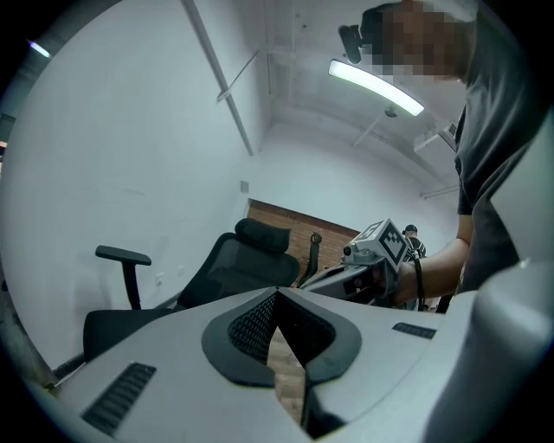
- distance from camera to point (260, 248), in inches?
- 28.5 in
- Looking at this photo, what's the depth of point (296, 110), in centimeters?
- 191.5 cm
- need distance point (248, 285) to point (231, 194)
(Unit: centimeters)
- 158.0 cm
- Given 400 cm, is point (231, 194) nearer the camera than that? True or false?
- true
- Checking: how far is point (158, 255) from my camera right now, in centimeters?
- 81.2 cm
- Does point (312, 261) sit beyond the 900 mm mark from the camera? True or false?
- true
